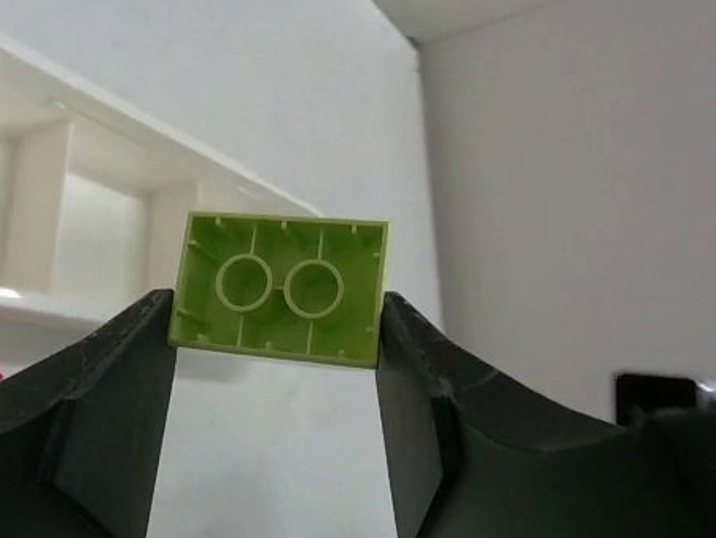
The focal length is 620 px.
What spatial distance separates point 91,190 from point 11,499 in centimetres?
27.4

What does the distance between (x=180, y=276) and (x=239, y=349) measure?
2.2 cm

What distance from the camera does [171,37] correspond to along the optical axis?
15.29 inches

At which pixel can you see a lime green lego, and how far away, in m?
[279, 288], 0.140 m

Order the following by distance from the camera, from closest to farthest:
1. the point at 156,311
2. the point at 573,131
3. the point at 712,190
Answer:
the point at 156,311
the point at 712,190
the point at 573,131

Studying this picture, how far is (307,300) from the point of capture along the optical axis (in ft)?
0.462

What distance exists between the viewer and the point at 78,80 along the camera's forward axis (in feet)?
0.793

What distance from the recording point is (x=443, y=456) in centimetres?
8.9

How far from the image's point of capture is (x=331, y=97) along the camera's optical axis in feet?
1.936

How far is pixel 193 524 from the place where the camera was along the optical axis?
1.171 feet

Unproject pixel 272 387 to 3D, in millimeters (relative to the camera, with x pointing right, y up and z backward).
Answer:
(-61, -84, -444)

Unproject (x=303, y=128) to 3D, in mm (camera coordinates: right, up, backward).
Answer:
(-48, 121, -530)

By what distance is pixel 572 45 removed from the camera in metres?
0.795

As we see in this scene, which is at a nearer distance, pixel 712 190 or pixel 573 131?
pixel 712 190

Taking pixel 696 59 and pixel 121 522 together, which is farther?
pixel 696 59

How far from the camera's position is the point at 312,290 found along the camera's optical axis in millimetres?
141

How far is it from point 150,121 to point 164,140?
0.048 ft

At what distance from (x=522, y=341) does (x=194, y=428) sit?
505 mm
